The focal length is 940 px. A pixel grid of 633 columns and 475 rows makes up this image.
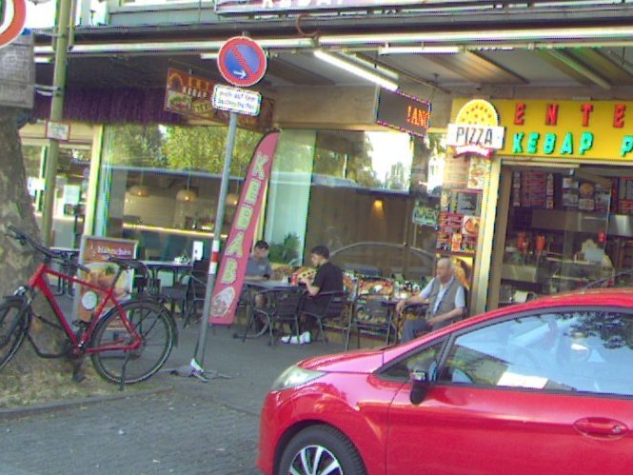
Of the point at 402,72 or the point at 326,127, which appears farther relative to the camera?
the point at 326,127

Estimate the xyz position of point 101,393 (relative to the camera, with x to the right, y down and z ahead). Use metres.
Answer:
(-1.65, 1.20, 7.93)

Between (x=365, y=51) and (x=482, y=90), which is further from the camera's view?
(x=482, y=90)

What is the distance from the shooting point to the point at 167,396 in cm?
808

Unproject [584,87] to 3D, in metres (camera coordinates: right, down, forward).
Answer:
(3.05, -1.66, 10.41)

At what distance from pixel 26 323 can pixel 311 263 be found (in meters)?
6.37

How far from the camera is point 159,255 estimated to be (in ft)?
52.0

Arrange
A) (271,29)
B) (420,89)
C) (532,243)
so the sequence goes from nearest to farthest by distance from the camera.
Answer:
(271,29) → (420,89) → (532,243)

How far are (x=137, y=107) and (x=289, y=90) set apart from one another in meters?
2.98

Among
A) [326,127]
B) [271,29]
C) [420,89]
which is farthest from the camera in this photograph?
[326,127]

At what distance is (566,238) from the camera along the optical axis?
55.3 ft

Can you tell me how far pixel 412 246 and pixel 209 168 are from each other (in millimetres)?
8866

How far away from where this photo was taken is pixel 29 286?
7.66m

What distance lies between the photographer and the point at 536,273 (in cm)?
1448

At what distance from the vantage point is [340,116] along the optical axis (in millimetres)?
12833

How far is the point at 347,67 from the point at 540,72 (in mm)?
2287

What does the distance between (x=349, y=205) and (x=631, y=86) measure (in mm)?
5269

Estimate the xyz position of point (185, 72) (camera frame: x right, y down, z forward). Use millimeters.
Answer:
(-1724, -2189, 13807)

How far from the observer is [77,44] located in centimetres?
1295

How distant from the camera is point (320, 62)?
38.6ft

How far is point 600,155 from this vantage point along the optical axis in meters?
10.2

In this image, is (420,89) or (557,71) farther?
(420,89)

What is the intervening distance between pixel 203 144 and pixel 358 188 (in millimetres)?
5063
